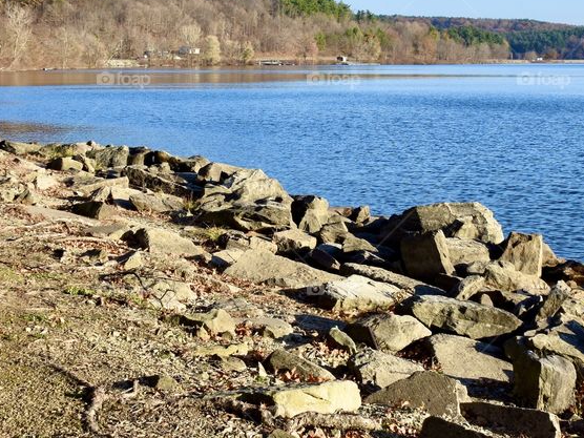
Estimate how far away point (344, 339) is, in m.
7.52
